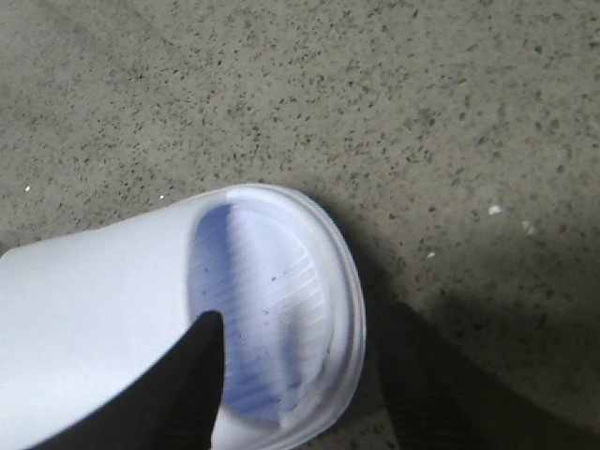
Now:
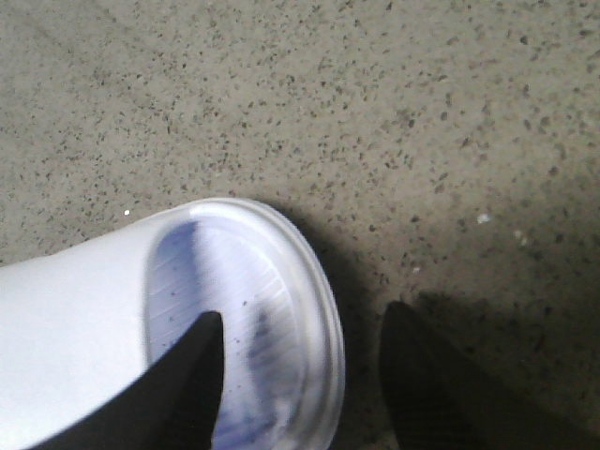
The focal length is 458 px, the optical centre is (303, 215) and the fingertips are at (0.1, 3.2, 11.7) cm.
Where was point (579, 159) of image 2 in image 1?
[584, 159]
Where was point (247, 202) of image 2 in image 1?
[279, 188]
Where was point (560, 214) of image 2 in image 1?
[564, 207]
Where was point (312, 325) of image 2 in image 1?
[337, 299]
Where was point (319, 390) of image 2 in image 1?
[342, 354]
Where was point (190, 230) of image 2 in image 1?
[225, 212]
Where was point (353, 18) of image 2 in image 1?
[381, 23]
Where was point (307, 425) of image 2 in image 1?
[330, 383]
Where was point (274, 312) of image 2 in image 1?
[301, 286]
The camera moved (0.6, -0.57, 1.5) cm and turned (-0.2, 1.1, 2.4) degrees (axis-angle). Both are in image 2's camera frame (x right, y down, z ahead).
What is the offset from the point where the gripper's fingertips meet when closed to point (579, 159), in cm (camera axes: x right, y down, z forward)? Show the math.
In image 1: (584, 159)
Lens distortion: small
Without the rotation = (584, 159) rotated by (0.2, -1.1, -2.4) degrees = (570, 147)
Shift in y = 147 - 159 = -12 px
Pixels from centre = 147 - 215 = -68 px
Depth = (focal length * move down - pixels from centre * move ahead) / shift = (458 * (-0.57) - (-68) * 1.5) / (-12) = (-261.06 - (-102)) / (-12) = -159.06 / (-12) = 13.3 cm
Right of the camera = (x - centre x) * depth / focal length = (579 - 303) * 13.3 / 458 = 8.0 cm
Down from the camera = (y - centre y) * depth / focal length = (159 - 215) * 13.3 / 458 = -1.6 cm
From the fingertips = (right, down, depth) - fingertips = (8.0, -1.6, 13.3) - (0.1, 3.2, 11.7) = (7.9, -4.8, 1.6) cm
Is that point where the fingertips would close? no
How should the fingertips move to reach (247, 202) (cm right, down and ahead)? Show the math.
In image 1: (279, 188)
Lens distortion: small
Without the rotation = (279, 188) rotated by (0.2, -1.1, -2.4) degrees = (269, 188)
Shift in x = 269 - 247 = 22 px
Pixels from centre = 269 - 303 = -34 px
Depth = (focal length * move right - pixels from centre * move ahead) / shift = (458 * 0.6 - (-34) * 1.5) / 22 = (274.8 - (-51)) / 22 = 325.8 / 22 = 14.8 cm
Right of the camera = (x - centre x) * depth / focal length = (247 - 303) * 14.8 / 458 = -1.8 cm
Down from the camera = (y - centre y) * depth / focal length = (202 - 215) * 14.8 / 458 = -0.4 cm
From the fingertips = (right, down, depth) - fingertips = (-1.8, -0.4, 14.8) - (0.1, 3.2, 11.7) = (-1.9, -3.6, 3.1) cm
Is that point where the fingertips would close? no
